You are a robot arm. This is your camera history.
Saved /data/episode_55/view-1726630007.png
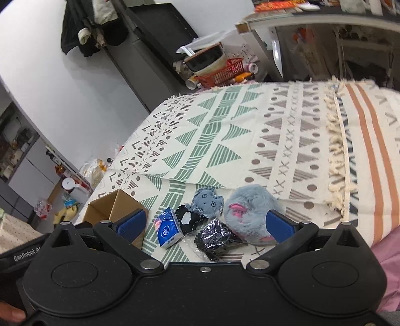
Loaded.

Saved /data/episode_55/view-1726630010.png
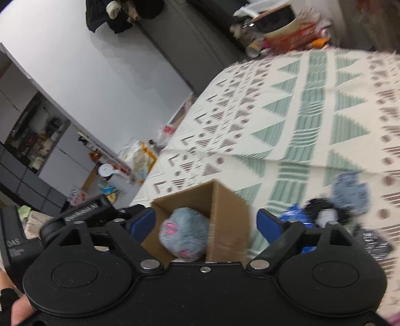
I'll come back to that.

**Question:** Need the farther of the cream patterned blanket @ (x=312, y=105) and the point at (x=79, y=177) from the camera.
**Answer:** My answer is the point at (x=79, y=177).

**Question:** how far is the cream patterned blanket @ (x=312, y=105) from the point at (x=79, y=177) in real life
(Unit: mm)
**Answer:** ~2631mm

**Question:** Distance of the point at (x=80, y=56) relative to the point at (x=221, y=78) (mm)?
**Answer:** Somewhere around 1116mm.

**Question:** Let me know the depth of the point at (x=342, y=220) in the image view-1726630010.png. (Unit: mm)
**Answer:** It's 183mm away.

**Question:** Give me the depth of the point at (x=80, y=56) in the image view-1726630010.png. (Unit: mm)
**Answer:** The camera is 952mm from the point at (x=80, y=56) in the image view-1726630010.png.

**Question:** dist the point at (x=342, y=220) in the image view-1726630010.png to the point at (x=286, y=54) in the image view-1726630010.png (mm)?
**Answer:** Somewhere around 529mm.

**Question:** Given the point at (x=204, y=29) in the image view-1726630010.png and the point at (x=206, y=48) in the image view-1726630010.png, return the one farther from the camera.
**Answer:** The point at (x=206, y=48) in the image view-1726630010.png, I'd say.

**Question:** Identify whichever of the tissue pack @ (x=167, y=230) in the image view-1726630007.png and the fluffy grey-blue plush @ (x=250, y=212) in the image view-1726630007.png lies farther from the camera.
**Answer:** The tissue pack, it's more distant.

